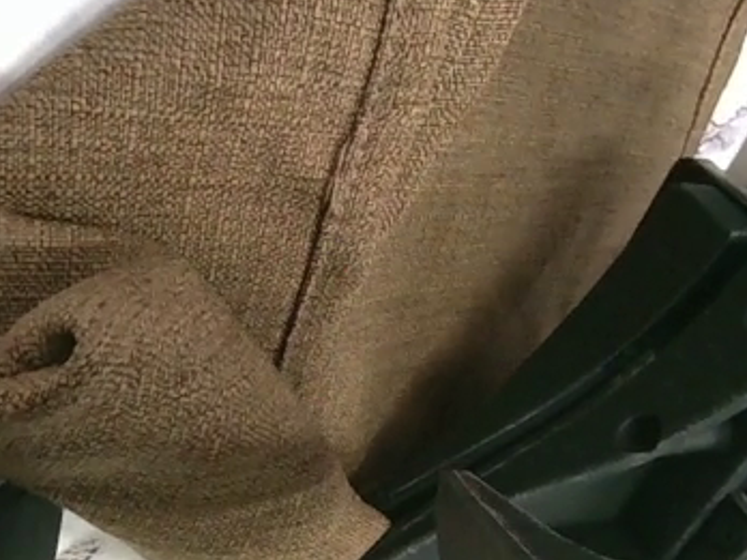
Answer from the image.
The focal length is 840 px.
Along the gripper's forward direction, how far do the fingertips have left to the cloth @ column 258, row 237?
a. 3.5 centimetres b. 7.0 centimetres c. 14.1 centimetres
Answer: a.
